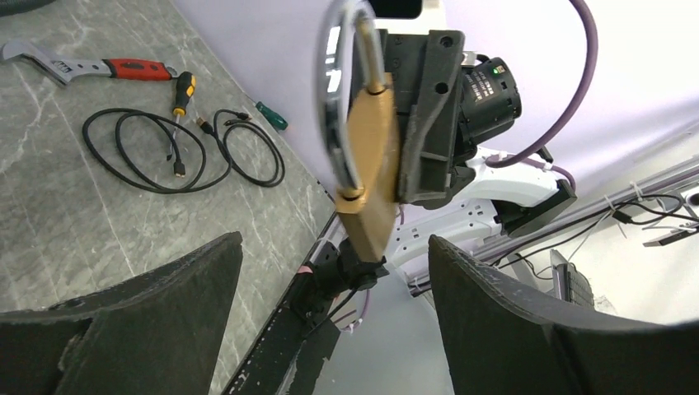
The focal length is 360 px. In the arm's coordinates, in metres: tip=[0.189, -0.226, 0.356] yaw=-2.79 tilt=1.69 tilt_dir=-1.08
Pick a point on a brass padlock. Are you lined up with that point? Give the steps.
Brass padlock: pixel (363, 139)
Spot straight below the gripper: (334, 241)
Offset right in the image ≈ -0.023 m (as if seen from straight overhead; perspective puts the point's pixel right of the landing spot)
Offset up in the image ≈ 0.014 m
Image right, in the arm's axes = (cos(yaw), sin(yaw)) = (cos(-2.79), sin(-2.79)) = (-0.939, -0.344)
Image up, in the arm's axes = (-sin(yaw), cos(yaw)) = (0.344, -0.939)
Move = offset right · image right + offset up · image up = -0.023 · (-0.939, -0.344) + 0.014 · (0.344, -0.939) = (0.026, -0.005) m
Target = tip + move = (0.189, -0.226) + (0.026, -0.005) = (0.215, -0.231) m
Length of the move = √(0.026² + (-0.005)²) = 0.026 m
Lined up (within 0.02 m)? 0.026 ≥ 0.02, so no
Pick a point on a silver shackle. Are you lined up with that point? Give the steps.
Silver shackle: pixel (350, 16)
Spot straight below the gripper: (334, 241)
Offset right in the image ≈ -0.058 m (as if seen from straight overhead; perspective puts the point's pixel right of the landing spot)
Offset up in the image ≈ 0.003 m
Image right, in the arm's axes = (cos(yaw), sin(yaw)) = (cos(-2.79), sin(-2.79)) = (-0.939, -0.344)
Image up, in the arm's axes = (-sin(yaw), cos(yaw)) = (0.344, -0.939)
Move = offset right · image right + offset up · image up = -0.058 · (-0.939, -0.344) + 0.003 · (0.344, -0.939) = (0.055, 0.017) m
Target = tip + move = (0.189, -0.226) + (0.055, 0.017) = (0.244, -0.209) m
Length of the move = √(0.055² + 0.017²) = 0.058 m
Lined up (within 0.02 m)? 0.058 ≥ 0.02, so no
